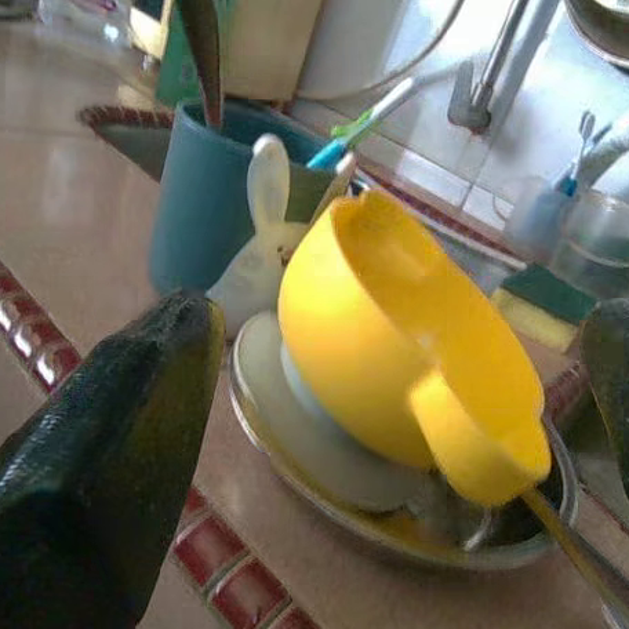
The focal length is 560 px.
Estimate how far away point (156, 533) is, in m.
0.07
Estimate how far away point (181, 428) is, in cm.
7.7
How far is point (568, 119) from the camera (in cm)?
64.3
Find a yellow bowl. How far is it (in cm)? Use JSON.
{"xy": [403, 349], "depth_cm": 16.4}
